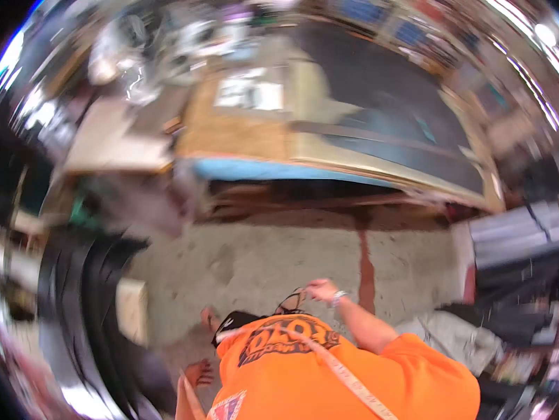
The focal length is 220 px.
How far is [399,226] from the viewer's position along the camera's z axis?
1.704 meters

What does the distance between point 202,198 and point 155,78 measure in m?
0.628

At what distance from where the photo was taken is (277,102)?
2.418ft

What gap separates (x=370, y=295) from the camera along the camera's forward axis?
4.911 feet

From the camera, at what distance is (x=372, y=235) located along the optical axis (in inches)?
63.79

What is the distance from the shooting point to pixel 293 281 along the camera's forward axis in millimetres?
1362

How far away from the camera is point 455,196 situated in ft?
3.196

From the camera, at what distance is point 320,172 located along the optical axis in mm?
730

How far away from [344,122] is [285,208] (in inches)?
26.59

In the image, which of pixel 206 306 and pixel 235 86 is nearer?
pixel 235 86

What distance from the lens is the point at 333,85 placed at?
46.34 inches

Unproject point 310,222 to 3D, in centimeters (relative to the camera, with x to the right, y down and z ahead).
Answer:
(21.4, 8.8, 147.3)

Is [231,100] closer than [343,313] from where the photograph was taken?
No

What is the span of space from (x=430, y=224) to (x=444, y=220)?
10.40 inches

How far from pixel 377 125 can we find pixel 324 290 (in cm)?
70.9

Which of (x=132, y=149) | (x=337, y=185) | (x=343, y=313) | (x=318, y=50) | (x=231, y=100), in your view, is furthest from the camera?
(x=318, y=50)

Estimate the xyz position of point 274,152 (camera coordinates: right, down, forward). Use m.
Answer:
(-0.016, -0.185, 0.680)

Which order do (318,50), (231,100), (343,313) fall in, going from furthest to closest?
1. (318,50)
2. (231,100)
3. (343,313)

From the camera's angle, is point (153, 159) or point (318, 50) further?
point (318, 50)

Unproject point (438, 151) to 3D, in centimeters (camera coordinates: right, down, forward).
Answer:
(88.1, -34.0, 92.9)

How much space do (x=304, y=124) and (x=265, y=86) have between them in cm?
24.1

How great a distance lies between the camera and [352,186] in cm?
121.6

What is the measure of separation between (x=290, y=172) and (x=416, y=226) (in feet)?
5.379
